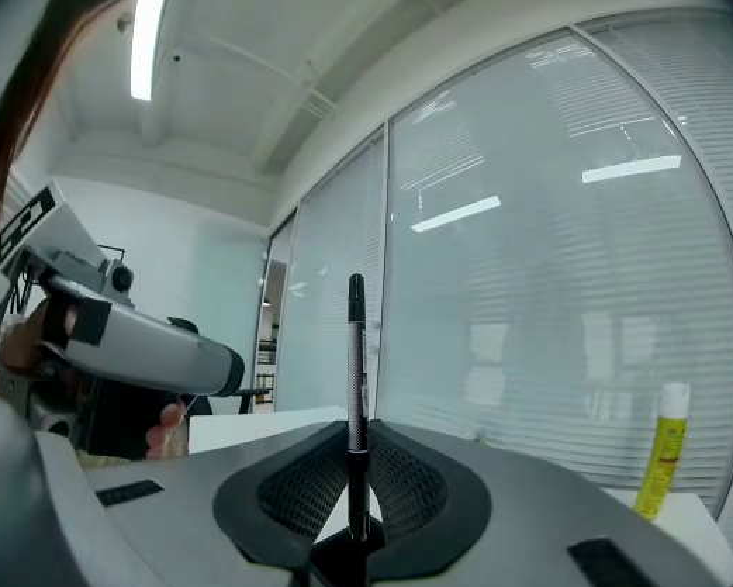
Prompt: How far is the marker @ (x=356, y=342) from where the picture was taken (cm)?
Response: approx. 11 centimetres

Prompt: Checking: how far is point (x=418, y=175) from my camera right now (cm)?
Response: approx. 84 centimetres

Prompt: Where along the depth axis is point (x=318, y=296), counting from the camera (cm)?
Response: approx. 123 centimetres

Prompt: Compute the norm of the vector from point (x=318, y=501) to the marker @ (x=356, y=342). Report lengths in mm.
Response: approx. 79 millimetres

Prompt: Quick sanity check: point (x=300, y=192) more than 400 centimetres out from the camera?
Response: no

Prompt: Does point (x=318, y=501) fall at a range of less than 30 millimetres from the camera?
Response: no

